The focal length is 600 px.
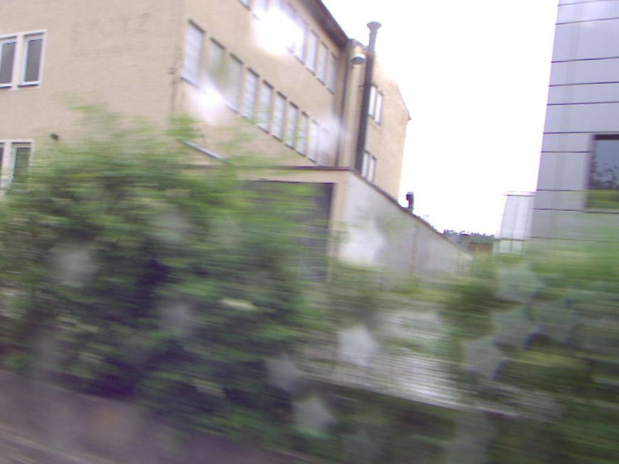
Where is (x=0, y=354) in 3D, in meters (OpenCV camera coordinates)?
(-2.31, 0.88, 4.16)

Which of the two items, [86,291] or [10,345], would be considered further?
[10,345]

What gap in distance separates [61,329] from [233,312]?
1309 millimetres

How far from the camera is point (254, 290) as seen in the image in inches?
151

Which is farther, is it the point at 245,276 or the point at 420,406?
the point at 420,406

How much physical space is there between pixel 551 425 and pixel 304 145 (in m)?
1.89

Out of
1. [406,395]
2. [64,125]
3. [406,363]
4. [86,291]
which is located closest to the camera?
[406,363]

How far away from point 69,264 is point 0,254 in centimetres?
115

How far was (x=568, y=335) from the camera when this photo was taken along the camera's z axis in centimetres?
278

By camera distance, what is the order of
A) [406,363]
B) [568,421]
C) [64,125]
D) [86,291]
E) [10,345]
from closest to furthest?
1. [568,421]
2. [406,363]
3. [86,291]
4. [10,345]
5. [64,125]

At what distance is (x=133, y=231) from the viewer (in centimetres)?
362

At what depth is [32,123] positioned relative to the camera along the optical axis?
18.2 meters

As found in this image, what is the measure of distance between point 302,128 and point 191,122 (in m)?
1.73

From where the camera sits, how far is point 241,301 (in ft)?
11.1

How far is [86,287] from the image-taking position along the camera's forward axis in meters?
3.71

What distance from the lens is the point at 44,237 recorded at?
3.81m

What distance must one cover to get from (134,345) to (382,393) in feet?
4.84

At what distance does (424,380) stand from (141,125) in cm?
254

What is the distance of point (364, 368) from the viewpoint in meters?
3.46

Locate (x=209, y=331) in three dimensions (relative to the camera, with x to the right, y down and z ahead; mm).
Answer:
(-563, 534, 3309)

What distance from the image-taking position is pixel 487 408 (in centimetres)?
292

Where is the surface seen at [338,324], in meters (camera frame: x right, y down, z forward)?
(0.16, 0.52, 3.56)

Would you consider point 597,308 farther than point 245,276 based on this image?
No
